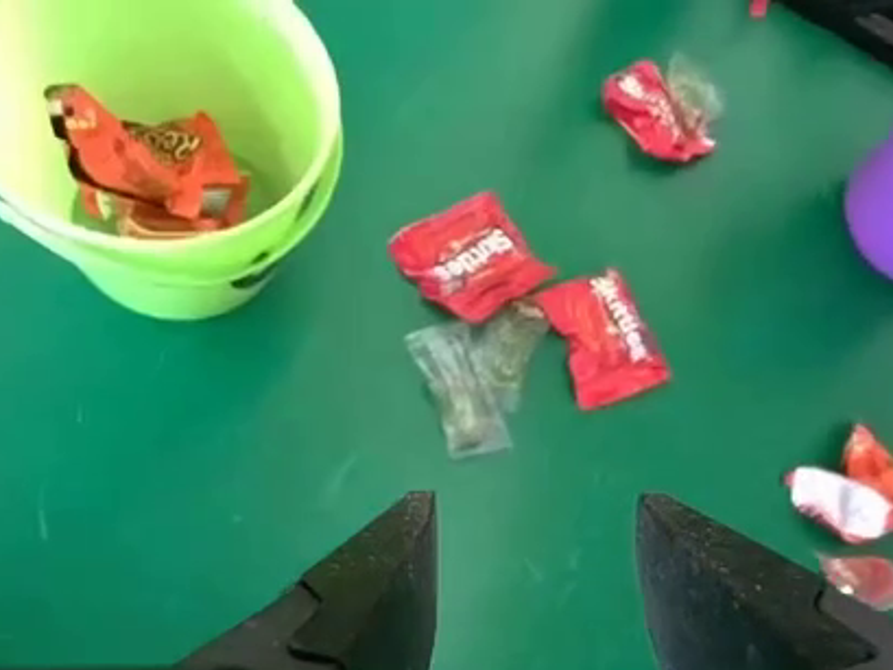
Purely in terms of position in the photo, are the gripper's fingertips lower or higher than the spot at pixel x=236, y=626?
Higher
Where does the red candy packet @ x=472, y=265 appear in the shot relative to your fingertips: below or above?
Above
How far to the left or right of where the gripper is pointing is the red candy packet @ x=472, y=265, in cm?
1.3 cm left
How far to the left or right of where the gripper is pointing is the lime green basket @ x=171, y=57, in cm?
16.1 cm left
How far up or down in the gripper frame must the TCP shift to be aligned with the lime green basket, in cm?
9.6 cm up
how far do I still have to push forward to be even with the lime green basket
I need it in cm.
Around 28.6 cm
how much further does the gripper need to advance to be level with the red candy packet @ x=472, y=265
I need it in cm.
Around 32.7 cm
